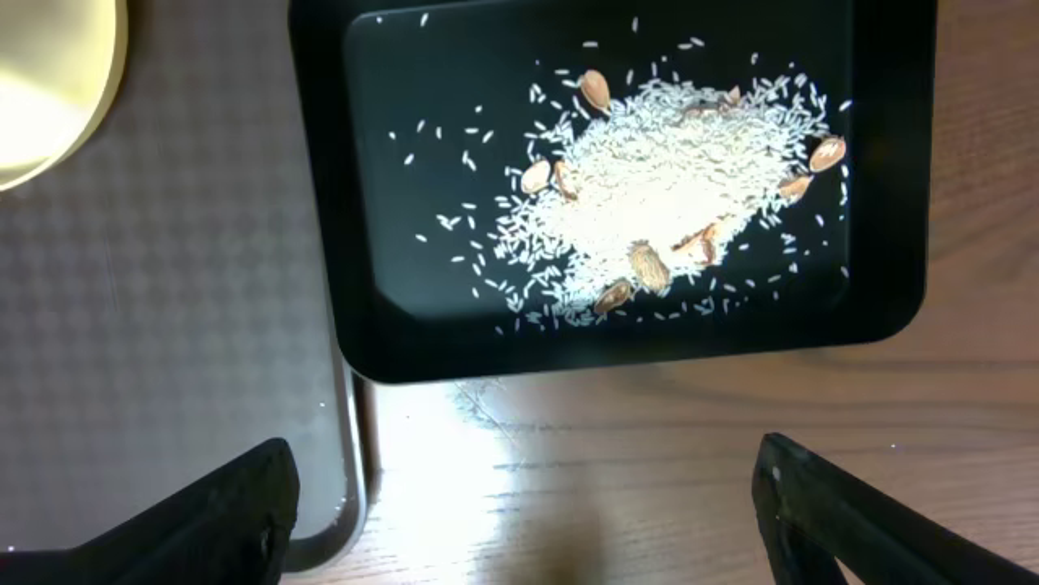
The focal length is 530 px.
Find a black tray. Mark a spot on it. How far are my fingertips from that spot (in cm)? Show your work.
Where the fingertips would meet: at (513, 483), depth ≈ 9.5 cm
Black tray: at (392, 72), depth ≈ 26.0 cm
Forward = object depth - fingertip depth = 26.0 - 9.5 = 16.5 cm
Right of the fingertips ≈ -6.0 cm
Down from the fingertips ≈ -14.2 cm
Total distance = √(forward² + right² + down²) = √(16.5² + (-6.0)² + (-14.2)²) = 22.6 cm
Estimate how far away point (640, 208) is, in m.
0.268
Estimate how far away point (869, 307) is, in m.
0.264
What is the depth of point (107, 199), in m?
0.271
